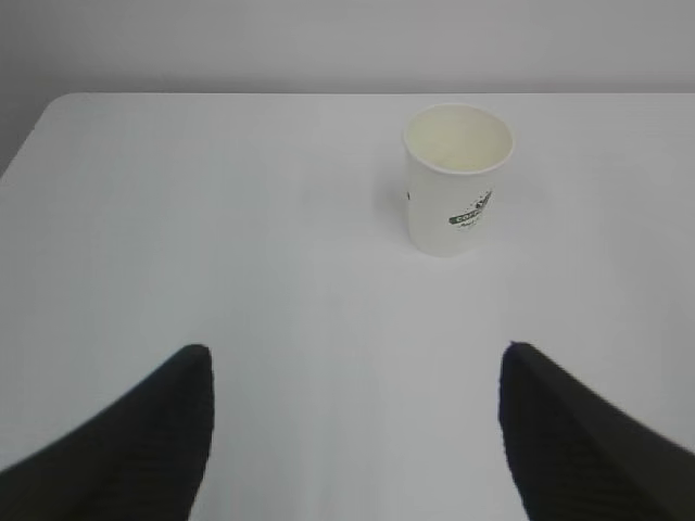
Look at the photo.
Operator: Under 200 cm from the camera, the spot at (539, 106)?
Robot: yes
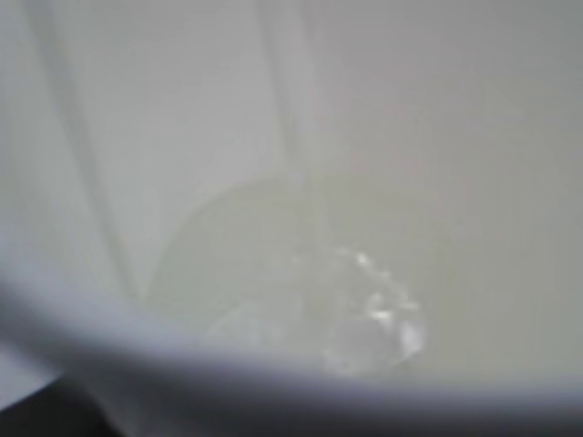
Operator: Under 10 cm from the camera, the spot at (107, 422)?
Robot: yes
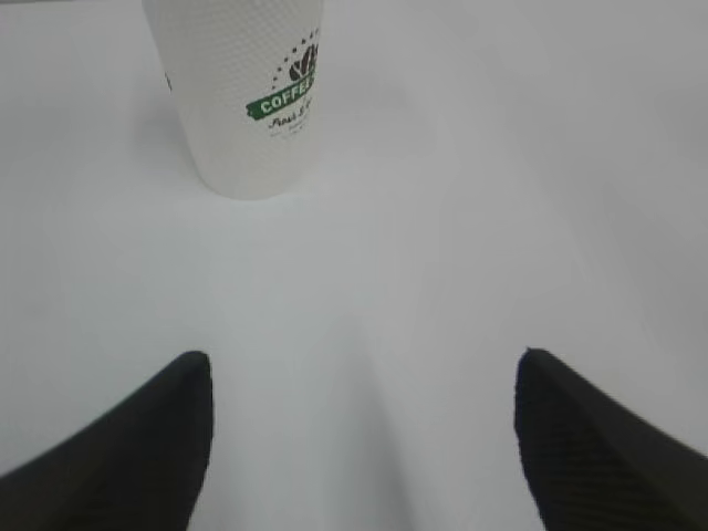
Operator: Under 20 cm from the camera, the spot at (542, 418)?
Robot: yes
